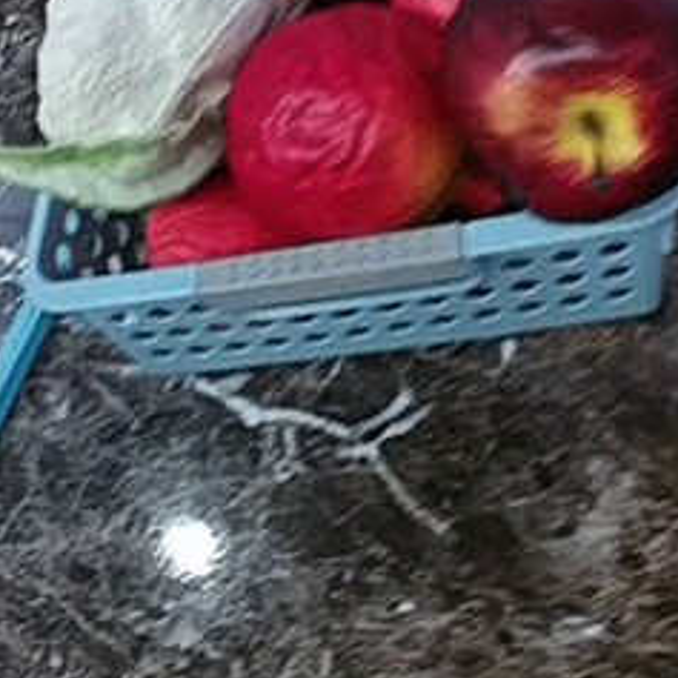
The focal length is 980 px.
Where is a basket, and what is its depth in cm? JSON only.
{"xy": [384, 281], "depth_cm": 27.9}
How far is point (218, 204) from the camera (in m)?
0.322
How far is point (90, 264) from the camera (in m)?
0.338
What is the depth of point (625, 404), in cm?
31.6
